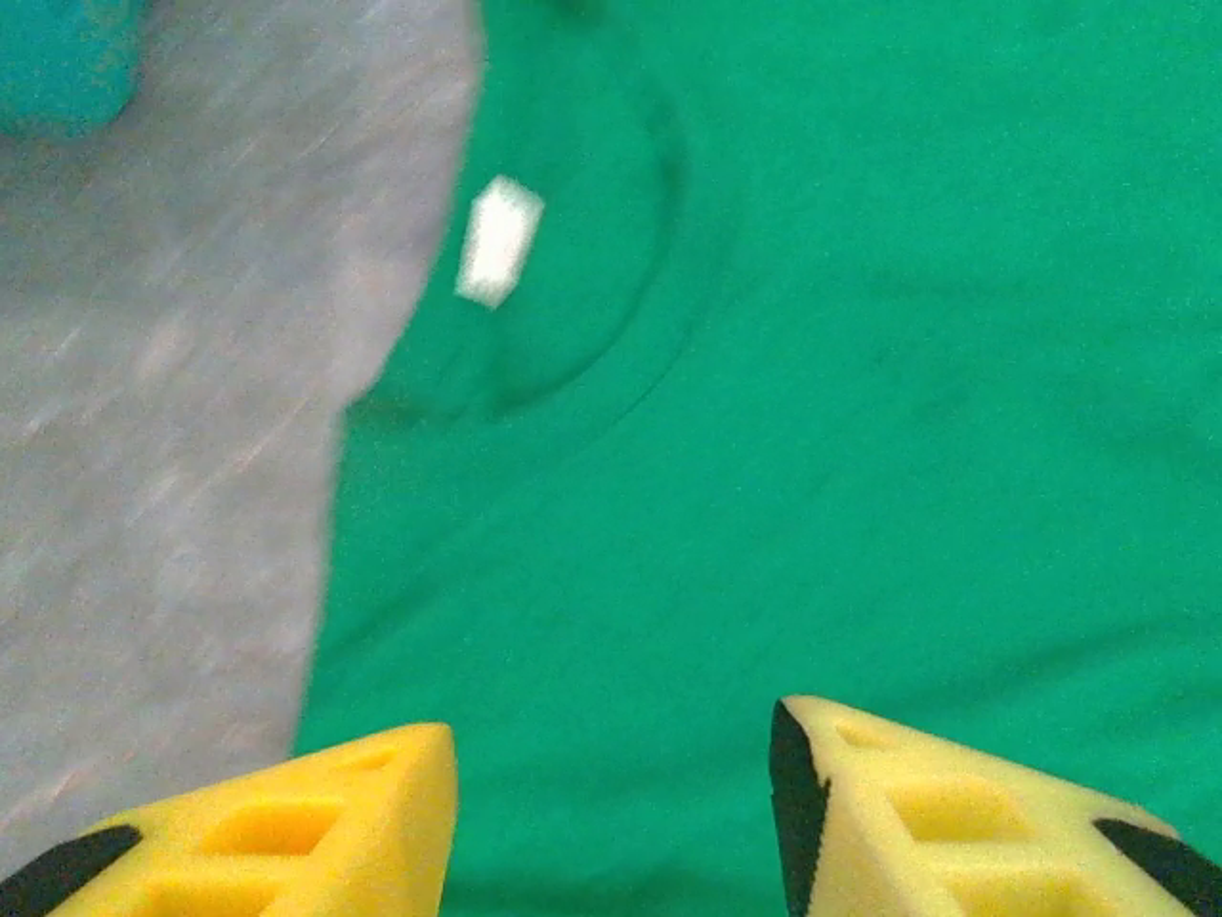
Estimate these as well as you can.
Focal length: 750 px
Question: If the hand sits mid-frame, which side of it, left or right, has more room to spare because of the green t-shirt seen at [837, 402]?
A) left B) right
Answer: A)

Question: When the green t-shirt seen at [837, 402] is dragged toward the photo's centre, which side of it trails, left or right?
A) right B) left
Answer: A)

